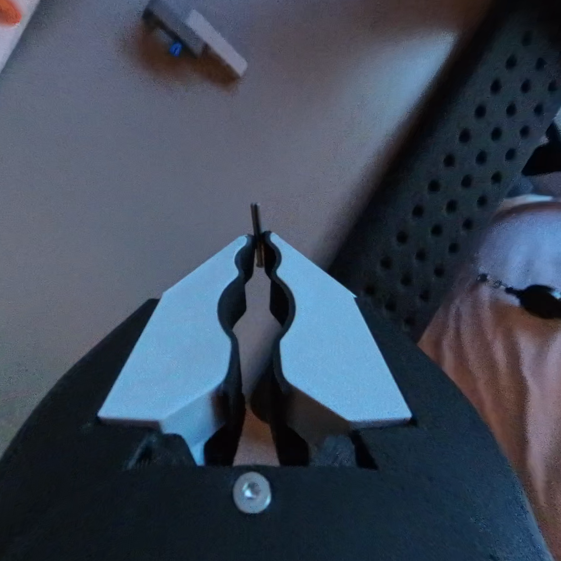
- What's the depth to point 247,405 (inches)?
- 9.3 in
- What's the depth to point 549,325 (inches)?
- 11.4 in
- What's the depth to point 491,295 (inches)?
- 12.7 in
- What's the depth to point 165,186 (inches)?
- 7.1 in
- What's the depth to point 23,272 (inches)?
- 6.3 in
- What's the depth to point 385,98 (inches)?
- 8.9 in
